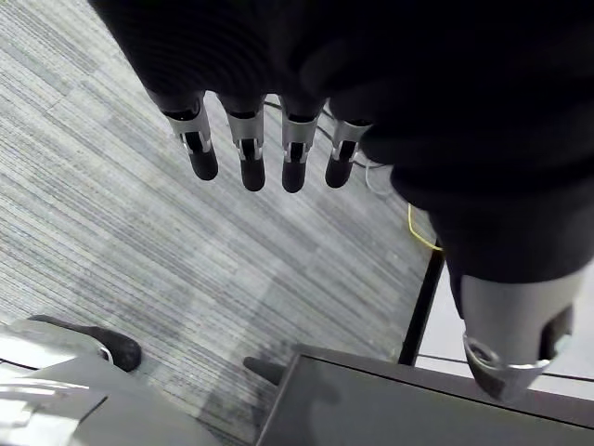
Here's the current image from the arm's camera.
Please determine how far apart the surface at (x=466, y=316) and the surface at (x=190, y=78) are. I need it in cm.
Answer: 9.3 centimetres
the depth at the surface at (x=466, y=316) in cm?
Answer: 7.3 centimetres
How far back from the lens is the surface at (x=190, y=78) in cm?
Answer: 7.0 centimetres
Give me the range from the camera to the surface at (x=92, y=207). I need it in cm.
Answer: 52.7 centimetres
